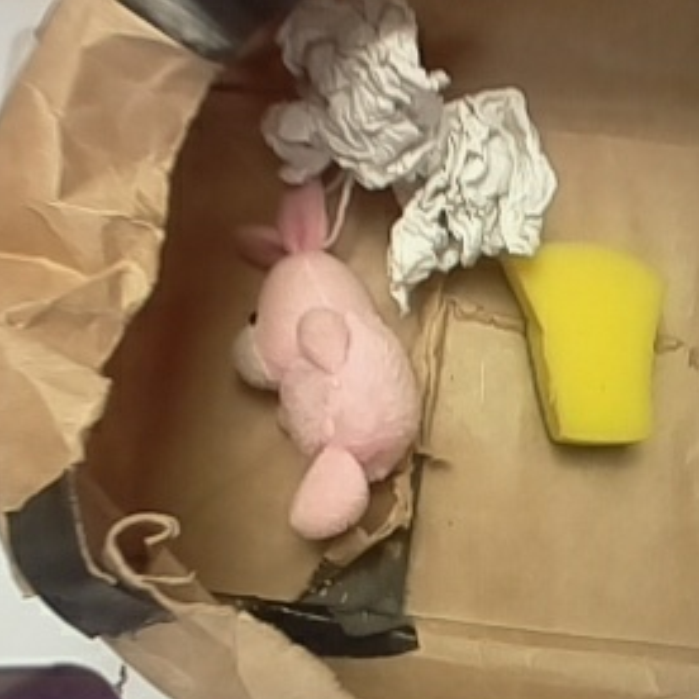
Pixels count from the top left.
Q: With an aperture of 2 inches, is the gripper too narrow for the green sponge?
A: Nope
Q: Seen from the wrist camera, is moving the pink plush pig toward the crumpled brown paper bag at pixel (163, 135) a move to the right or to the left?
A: Left
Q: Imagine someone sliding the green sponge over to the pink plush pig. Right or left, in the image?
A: Left
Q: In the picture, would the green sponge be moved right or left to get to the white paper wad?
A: Left
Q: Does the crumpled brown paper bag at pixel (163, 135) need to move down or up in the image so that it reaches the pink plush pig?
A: Down
